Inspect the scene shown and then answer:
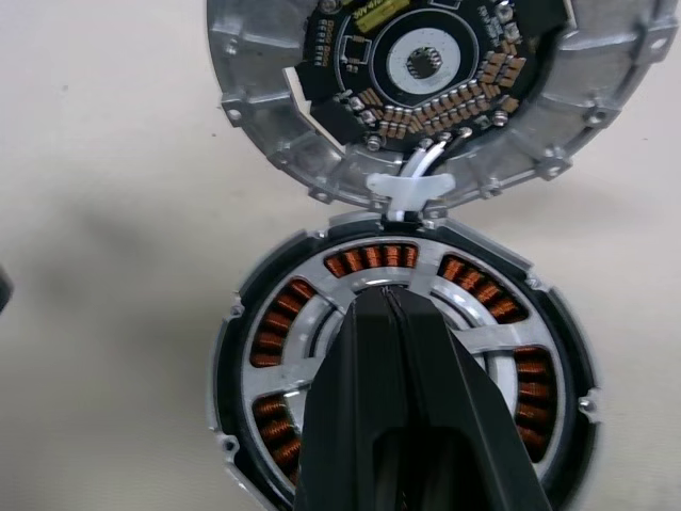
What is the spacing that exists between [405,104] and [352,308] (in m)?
0.05

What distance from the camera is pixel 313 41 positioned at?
89 millimetres

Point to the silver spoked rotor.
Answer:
(310, 363)

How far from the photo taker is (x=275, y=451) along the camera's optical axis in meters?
0.10

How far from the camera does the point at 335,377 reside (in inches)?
2.63

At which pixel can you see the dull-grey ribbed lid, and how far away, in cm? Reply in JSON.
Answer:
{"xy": [319, 148], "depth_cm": 10.9}

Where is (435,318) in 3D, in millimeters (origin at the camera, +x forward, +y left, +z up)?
(76, -17, -11)

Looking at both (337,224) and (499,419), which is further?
(337,224)

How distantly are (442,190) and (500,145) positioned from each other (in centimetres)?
1.9

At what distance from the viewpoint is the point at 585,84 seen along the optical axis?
0.299 ft

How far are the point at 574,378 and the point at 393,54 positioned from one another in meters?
0.09

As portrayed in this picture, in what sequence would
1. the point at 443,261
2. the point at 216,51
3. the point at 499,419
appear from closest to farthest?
the point at 499,419
the point at 216,51
the point at 443,261

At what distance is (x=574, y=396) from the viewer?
0.10m

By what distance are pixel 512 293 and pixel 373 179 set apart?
49 mm

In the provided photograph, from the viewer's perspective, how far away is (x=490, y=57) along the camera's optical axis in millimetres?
91

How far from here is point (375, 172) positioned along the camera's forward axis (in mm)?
116

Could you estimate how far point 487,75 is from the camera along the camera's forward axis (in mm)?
95

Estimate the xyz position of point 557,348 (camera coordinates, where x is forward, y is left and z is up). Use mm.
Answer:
(106, -55, -23)

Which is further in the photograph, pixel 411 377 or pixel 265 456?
pixel 265 456
